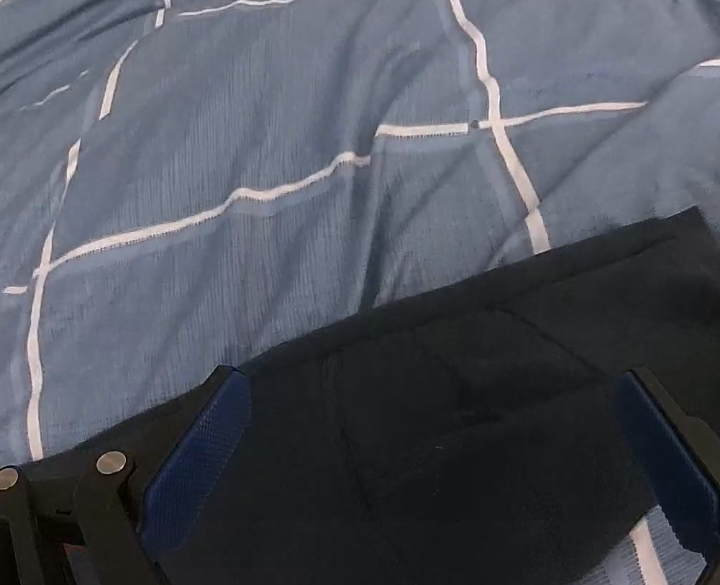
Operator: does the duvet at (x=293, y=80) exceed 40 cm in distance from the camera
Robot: no
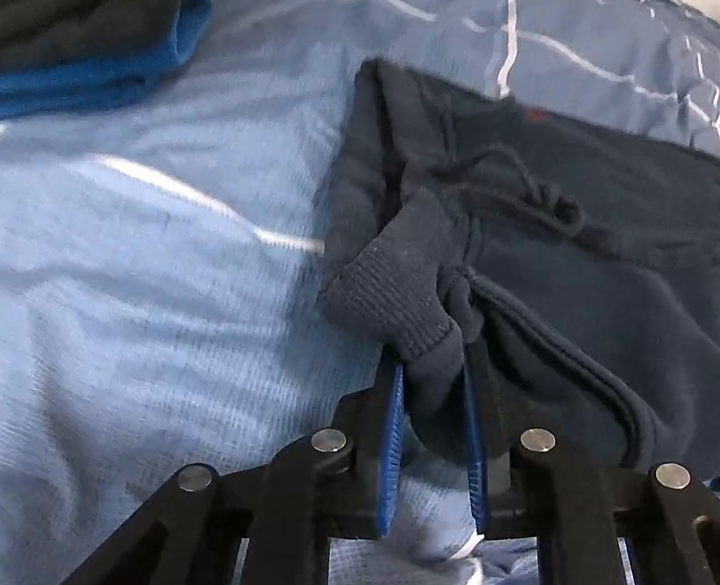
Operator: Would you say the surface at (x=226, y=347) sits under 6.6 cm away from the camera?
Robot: no
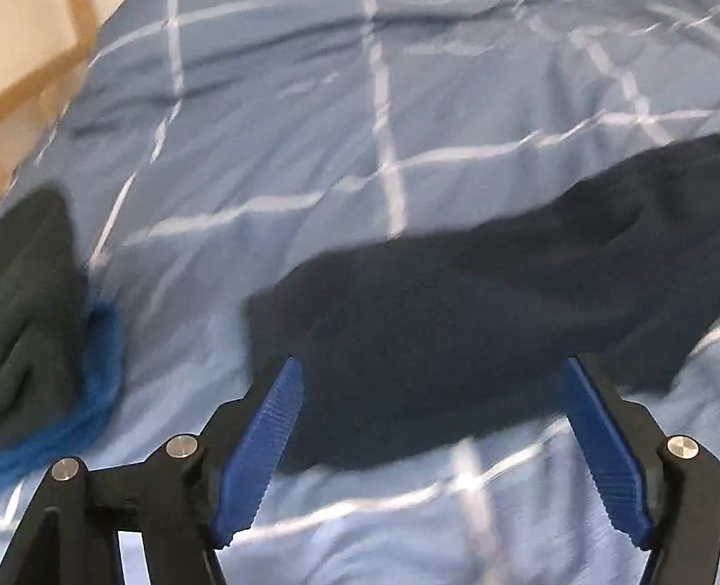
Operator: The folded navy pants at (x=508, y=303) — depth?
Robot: about 26.1 cm
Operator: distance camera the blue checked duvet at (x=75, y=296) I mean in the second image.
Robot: about 15.1 cm
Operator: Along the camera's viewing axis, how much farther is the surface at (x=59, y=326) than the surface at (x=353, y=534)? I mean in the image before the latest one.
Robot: about 7.2 cm
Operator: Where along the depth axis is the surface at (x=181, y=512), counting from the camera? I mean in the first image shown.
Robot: about 7.8 cm
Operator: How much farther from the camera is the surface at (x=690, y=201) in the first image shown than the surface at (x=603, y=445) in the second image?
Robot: 5.6 cm
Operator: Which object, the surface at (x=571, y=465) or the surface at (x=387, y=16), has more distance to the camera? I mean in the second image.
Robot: the surface at (x=387, y=16)
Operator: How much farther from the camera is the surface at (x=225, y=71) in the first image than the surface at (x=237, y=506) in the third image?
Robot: 21.7 cm
